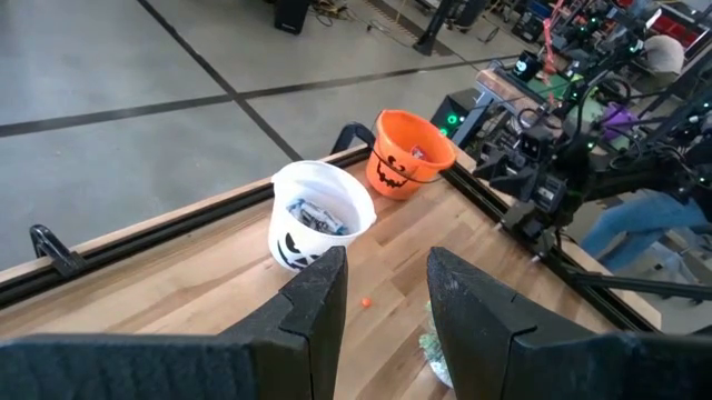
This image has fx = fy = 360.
I want to know how far the spot at pixel (94, 173) is from the camera.
Answer: 1.51 metres
I want to know how far the spot at pixel (357, 306) is from the camera.
Answer: 0.55 metres
I want to know how far the spot at pixel (207, 265) is from the camera.
Answer: 0.50 metres
I want to know how far the spot at pixel (285, 155) is from the camera.
Answer: 2.09 metres
